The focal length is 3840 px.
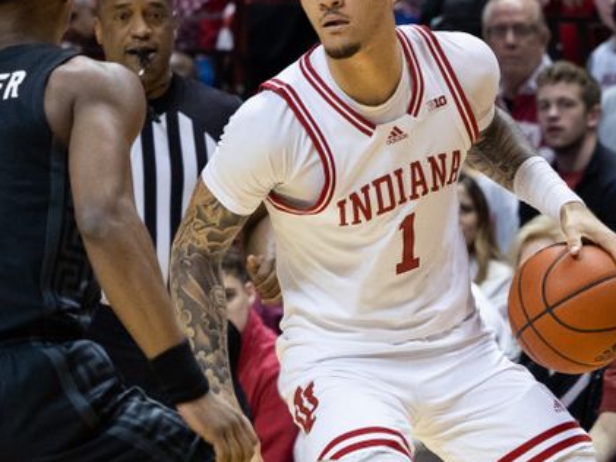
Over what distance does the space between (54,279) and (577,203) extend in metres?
2.16

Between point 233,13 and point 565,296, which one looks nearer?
point 565,296

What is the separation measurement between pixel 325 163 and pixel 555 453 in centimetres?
102

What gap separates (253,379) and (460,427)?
15.4ft

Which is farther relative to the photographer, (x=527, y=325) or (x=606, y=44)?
(x=606, y=44)

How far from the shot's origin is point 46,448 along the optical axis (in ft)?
29.3

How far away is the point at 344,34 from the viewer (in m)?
10.6

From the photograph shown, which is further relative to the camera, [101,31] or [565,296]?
[101,31]

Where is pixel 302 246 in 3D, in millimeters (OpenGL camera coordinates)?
(-17, -44, -10902)

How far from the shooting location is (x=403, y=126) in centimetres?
1071

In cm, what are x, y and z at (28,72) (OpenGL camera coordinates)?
(-67, 38, -921)

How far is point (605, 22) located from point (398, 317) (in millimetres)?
8754

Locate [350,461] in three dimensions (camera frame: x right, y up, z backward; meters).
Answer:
(0.11, -0.61, -10.12)

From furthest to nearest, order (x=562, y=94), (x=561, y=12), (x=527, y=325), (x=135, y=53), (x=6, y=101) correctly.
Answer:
(x=561, y=12) → (x=562, y=94) → (x=135, y=53) → (x=527, y=325) → (x=6, y=101)

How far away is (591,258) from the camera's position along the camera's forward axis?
1059cm

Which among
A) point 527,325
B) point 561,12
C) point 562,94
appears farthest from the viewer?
point 561,12

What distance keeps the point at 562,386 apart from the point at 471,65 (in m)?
3.74

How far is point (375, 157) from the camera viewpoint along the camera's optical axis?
10649 millimetres

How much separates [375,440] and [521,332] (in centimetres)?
94

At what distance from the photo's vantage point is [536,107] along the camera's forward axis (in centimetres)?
1808

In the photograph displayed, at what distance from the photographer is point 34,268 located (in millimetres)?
9065

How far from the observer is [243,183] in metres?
10.5

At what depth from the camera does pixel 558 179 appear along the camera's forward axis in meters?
11.0
